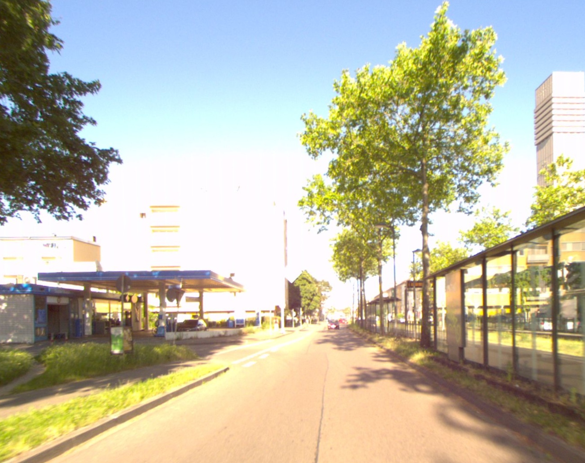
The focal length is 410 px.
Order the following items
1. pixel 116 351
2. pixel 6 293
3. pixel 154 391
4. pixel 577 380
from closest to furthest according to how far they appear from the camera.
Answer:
pixel 577 380 < pixel 154 391 < pixel 116 351 < pixel 6 293

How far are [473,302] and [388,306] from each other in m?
24.3

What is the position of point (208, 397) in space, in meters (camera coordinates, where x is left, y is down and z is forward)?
(1.81, 3.58, 8.51)

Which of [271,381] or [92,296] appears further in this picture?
[92,296]

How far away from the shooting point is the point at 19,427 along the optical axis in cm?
572

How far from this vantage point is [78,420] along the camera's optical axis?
608 cm

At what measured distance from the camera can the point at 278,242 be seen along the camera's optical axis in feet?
213

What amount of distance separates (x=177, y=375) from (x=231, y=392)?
10.0ft

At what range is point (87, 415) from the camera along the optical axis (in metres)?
6.36

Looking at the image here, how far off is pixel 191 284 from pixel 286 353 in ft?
72.6

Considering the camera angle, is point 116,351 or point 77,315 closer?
point 116,351

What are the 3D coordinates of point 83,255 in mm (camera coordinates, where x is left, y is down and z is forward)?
(33286, 4537, 70182)

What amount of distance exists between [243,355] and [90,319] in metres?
23.4

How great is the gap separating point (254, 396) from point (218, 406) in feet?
3.67

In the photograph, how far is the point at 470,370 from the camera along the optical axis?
8650 mm

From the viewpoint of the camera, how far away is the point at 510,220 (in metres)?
38.2

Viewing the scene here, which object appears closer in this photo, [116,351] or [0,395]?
[0,395]

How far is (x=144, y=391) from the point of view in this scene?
8.33m

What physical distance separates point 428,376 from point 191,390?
18.7 feet

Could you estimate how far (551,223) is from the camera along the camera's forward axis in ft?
85.1

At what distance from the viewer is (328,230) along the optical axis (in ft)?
89.4

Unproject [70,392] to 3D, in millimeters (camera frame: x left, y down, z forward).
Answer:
(4899, 3586, 9061)

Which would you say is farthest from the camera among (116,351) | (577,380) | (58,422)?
(116,351)
